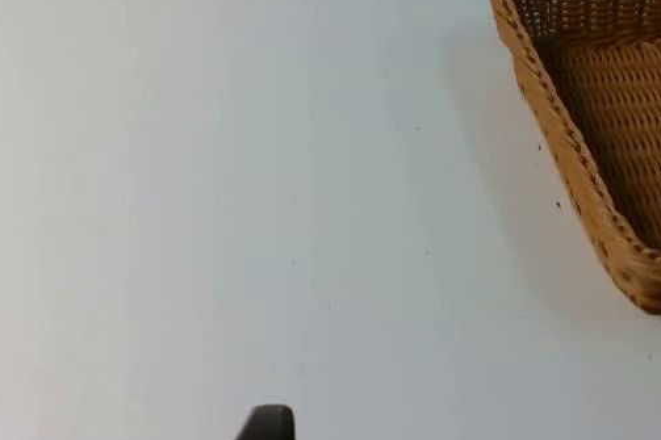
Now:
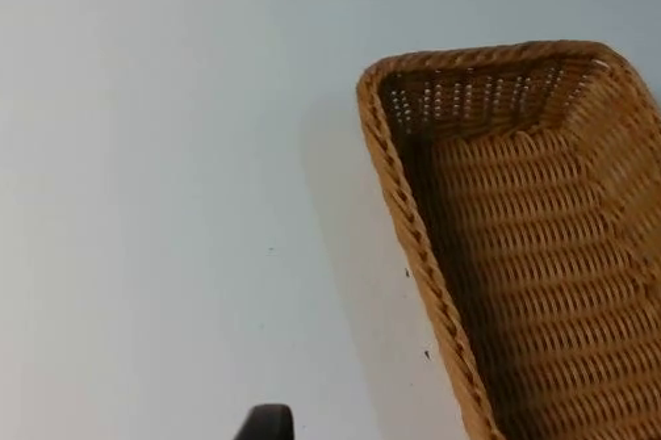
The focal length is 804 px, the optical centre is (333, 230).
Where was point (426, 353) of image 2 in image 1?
[558, 204]
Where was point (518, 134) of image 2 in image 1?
[643, 45]
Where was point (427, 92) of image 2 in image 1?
[554, 3]
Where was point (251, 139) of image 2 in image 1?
[398, 55]
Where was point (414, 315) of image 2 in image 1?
[545, 176]
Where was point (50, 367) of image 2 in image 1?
[233, 200]
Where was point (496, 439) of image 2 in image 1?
[616, 219]
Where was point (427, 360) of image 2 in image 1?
[559, 209]
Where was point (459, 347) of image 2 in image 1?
[583, 159]
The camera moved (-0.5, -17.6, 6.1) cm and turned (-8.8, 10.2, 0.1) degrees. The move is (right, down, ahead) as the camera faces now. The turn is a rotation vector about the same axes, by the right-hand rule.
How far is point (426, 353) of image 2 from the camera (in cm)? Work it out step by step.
Match in image 1: (558, 204)
Lens distortion: small
Without the rotation = (558, 204) rotated by (8.8, -10.2, -0.1) degrees = (412, 81)
Parallax in y = 81 − 353 = -272 px
Pixels from centre = 81 − 230 = -149 px
Depth = (focal length × move down − pixels from centre × move ahead) / parallax = (804 × (-17.6) − (-149) × 6.1) / (-272) = (-14150.4 − (-908.9)) / (-272) = -13241.5 / (-272) = 48.7 cm
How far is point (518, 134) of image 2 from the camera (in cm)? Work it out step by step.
Match in image 1: (643, 45)
Lens distortion: small
Without the rotation = (643, 45) rotated by (8.8, -10.2, -0.1) degrees = (497, -78)
Parallax in y = -78 − 134 = -212 px
Pixels from centre = -78 − 230 = -308 px
Depth = (focal length × move down − pixels from centre × move ahead) / parallax = (804 × (-17.6) − (-308) × 6.1) / (-212) = (-14150.4 − (-1878.8)) / (-212) = -12271.6 / (-212) = 57.9 cm
